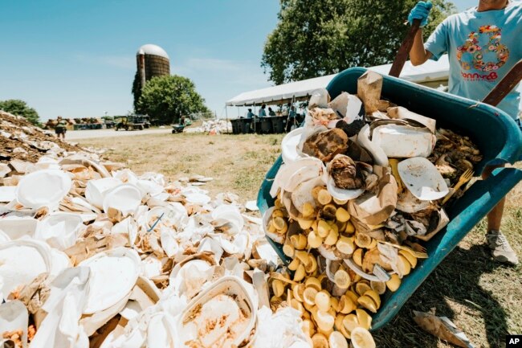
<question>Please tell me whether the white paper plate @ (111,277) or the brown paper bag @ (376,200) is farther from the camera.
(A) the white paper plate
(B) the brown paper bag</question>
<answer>(A)</answer>
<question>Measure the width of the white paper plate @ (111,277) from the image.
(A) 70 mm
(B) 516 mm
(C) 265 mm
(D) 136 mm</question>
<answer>(C)</answer>
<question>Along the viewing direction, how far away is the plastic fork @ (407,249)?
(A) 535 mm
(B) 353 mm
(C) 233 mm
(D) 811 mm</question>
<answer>(D)</answer>
